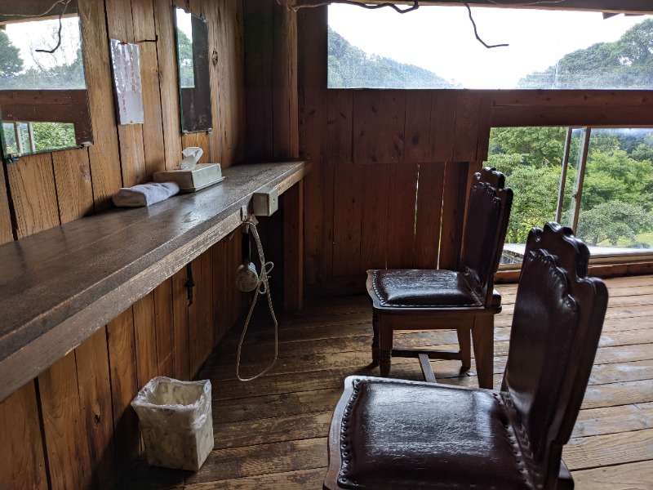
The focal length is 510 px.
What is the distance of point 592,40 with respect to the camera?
3.32 m

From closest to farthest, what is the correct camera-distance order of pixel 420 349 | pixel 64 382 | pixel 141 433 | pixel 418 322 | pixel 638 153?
1. pixel 64 382
2. pixel 141 433
3. pixel 418 322
4. pixel 420 349
5. pixel 638 153

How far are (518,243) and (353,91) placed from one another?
171cm

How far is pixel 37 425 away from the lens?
1.25 metres

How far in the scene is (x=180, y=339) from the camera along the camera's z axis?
212 centimetres

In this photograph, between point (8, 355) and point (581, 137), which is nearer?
point (8, 355)

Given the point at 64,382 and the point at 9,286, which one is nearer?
the point at 9,286

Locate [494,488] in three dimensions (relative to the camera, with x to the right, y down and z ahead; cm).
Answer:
(34, 49, 104)

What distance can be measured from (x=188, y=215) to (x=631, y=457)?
1.76 m

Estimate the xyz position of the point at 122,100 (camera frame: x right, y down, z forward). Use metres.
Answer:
(-0.60, -0.43, 1.52)

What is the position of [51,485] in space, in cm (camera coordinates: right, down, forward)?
(-71, 62, 133)

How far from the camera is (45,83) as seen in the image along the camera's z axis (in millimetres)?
1186

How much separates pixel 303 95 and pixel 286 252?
0.92m

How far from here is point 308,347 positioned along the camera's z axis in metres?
2.66

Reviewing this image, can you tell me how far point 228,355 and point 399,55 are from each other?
79.4 inches

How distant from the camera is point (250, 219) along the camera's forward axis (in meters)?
1.74

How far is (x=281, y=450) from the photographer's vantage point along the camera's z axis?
6.11 ft

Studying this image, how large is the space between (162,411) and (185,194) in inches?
27.9

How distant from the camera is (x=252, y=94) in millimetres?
2887

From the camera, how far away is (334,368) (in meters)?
2.45

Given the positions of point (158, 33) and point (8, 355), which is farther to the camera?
point (158, 33)

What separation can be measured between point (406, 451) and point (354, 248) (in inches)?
89.2

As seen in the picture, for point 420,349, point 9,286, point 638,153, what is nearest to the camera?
point 9,286
